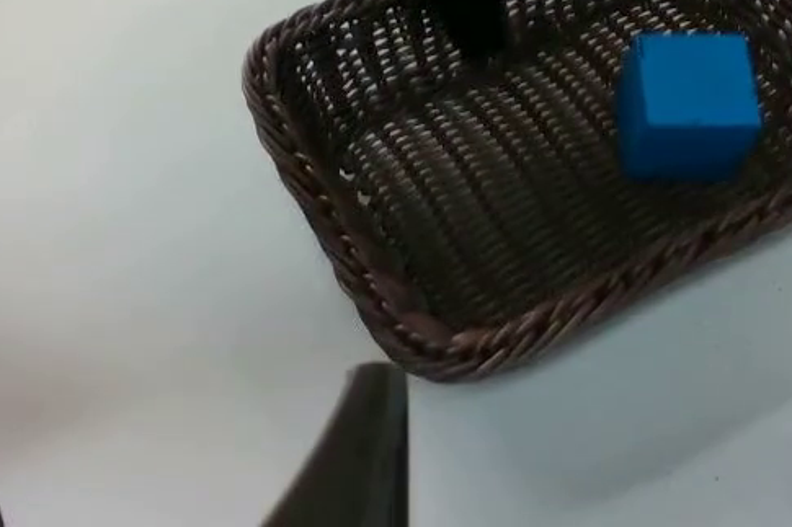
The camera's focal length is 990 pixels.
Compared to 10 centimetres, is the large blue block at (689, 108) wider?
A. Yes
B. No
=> B
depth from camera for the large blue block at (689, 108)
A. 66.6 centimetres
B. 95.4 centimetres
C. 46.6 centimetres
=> C
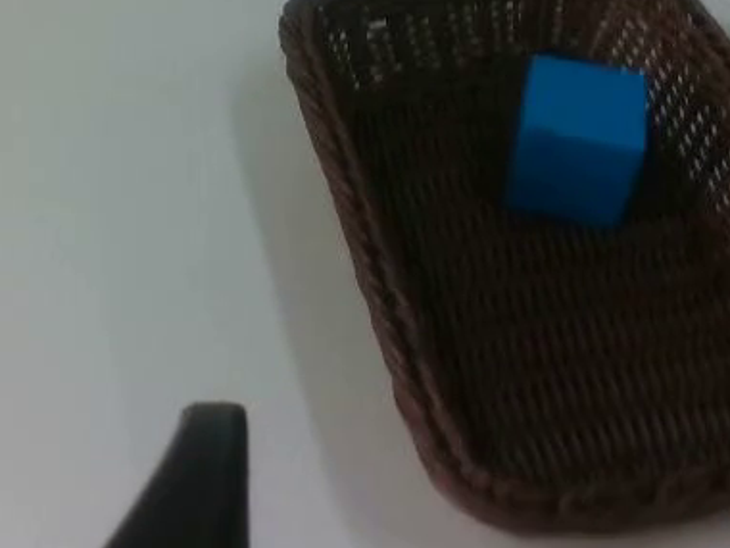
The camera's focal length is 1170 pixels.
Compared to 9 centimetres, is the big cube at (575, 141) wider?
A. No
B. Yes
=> A
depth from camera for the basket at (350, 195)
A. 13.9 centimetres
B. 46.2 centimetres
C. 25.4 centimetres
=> B
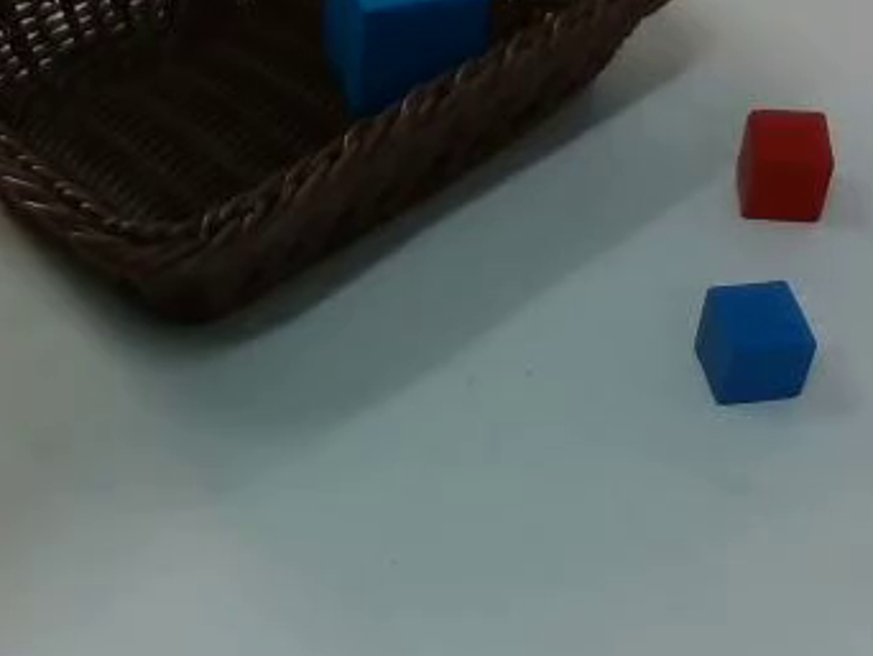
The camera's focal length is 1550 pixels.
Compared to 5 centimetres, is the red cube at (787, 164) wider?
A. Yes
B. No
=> B
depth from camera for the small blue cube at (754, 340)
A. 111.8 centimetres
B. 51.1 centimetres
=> B
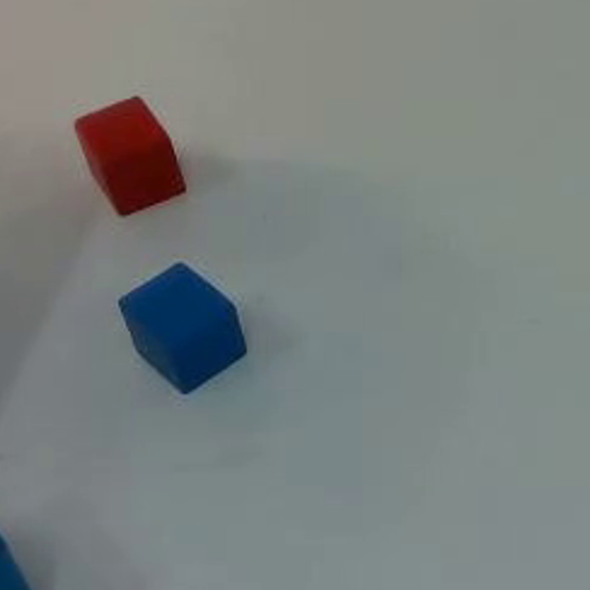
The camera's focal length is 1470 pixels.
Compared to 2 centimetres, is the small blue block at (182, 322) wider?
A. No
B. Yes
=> B
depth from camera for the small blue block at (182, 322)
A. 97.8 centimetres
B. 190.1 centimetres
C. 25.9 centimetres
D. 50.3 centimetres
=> D
